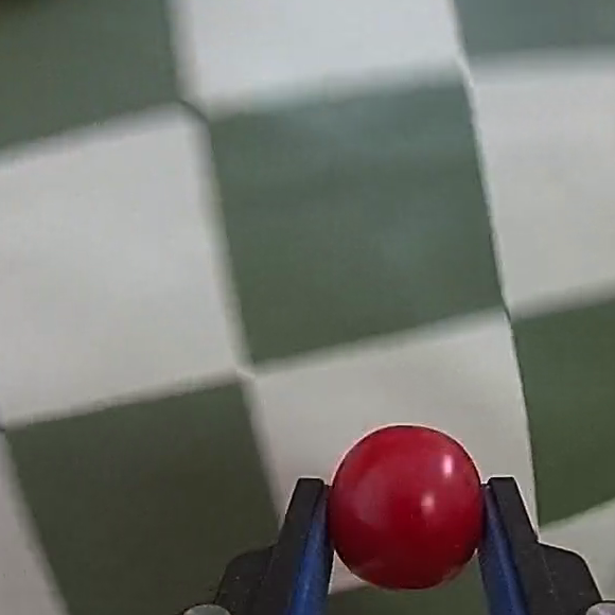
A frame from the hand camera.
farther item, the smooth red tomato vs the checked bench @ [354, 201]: The checked bench.
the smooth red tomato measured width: 29 mm.
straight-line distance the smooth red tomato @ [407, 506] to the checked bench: 111 mm.
